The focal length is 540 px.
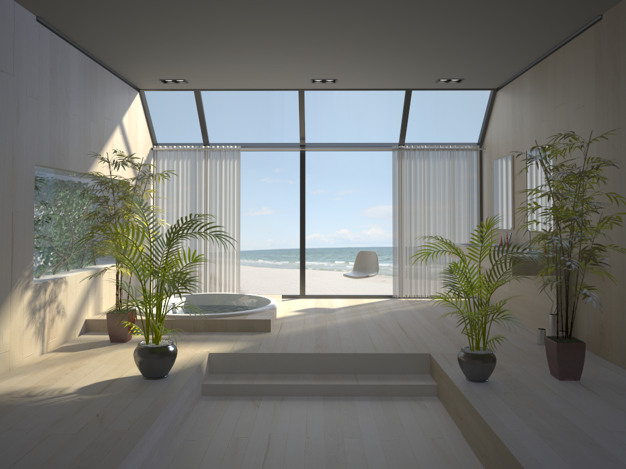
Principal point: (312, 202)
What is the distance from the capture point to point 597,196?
14.5 feet

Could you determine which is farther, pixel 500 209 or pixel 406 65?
pixel 500 209

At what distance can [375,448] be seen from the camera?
3262 mm

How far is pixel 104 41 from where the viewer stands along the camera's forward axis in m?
5.02

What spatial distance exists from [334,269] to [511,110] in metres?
11.9

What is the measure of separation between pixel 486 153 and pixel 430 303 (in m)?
2.15

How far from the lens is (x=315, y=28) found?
15.3 feet

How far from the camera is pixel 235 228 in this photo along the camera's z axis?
7.41 meters

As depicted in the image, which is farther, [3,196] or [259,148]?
[259,148]

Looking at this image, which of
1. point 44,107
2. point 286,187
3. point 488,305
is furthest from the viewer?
point 286,187

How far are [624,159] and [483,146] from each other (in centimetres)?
345

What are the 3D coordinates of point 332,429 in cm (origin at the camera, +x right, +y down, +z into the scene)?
(13, 149, 355)

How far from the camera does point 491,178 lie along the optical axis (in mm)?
7086

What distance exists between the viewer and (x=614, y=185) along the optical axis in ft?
13.7

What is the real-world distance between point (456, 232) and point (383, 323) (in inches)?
87.9

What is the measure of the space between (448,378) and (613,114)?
2.39m

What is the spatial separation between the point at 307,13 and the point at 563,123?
2.59m

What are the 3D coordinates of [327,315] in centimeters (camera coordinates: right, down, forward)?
(17, 130, 619)

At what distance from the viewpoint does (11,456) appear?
256 centimetres

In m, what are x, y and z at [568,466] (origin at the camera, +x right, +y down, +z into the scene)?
(1.16, 1.20, 2.45)

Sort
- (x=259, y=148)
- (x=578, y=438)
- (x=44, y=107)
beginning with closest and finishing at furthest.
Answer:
(x=578, y=438) < (x=44, y=107) < (x=259, y=148)

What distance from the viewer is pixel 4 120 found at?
12.9ft

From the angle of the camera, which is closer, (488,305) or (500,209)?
(488,305)
